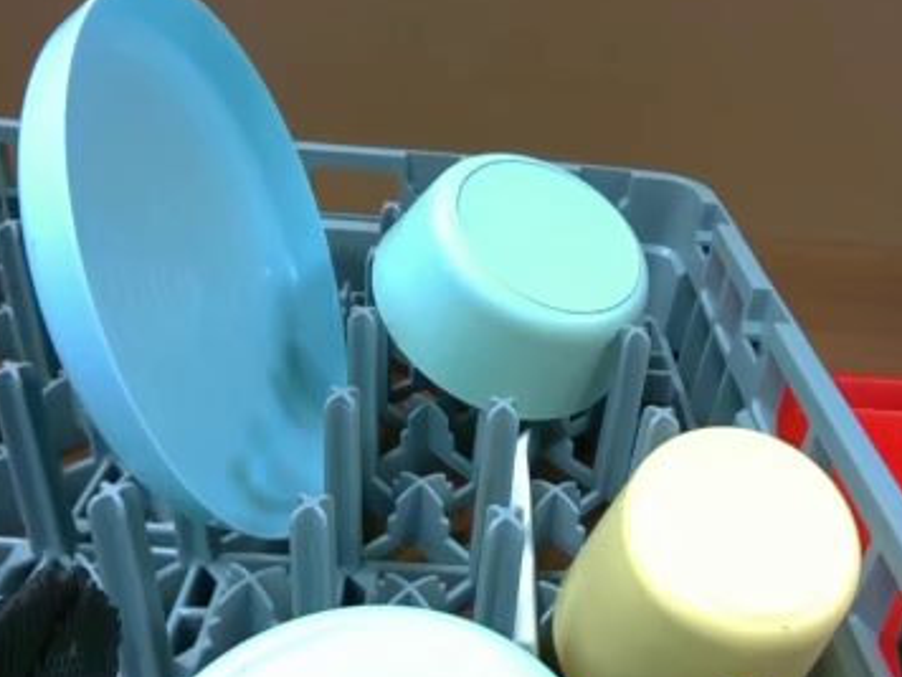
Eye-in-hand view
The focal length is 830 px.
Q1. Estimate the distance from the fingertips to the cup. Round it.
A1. 10 cm

